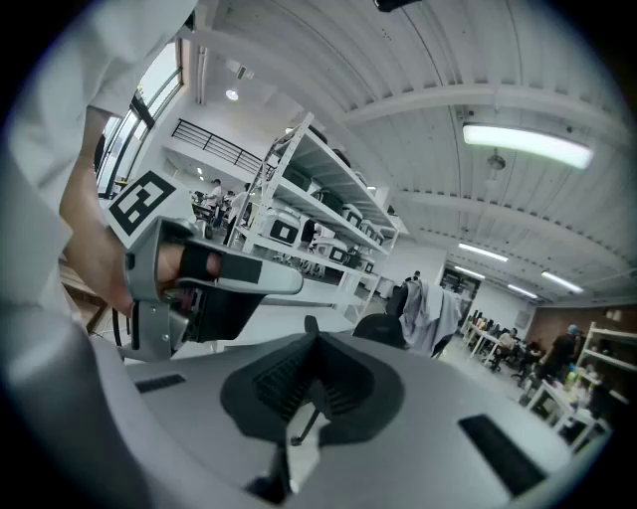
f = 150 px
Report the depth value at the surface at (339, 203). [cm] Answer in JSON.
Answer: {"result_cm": 146.6}
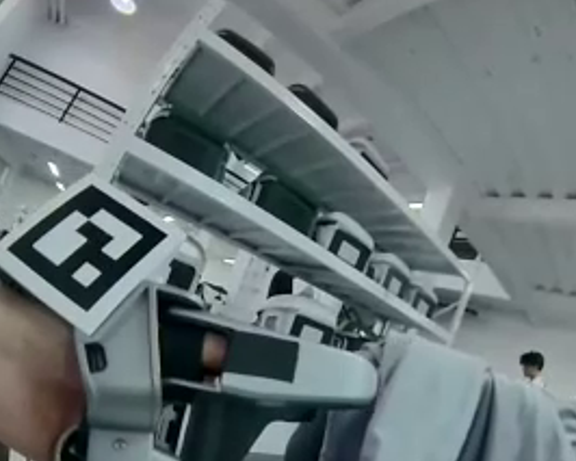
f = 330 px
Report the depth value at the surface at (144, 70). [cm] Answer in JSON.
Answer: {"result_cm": 642.9}
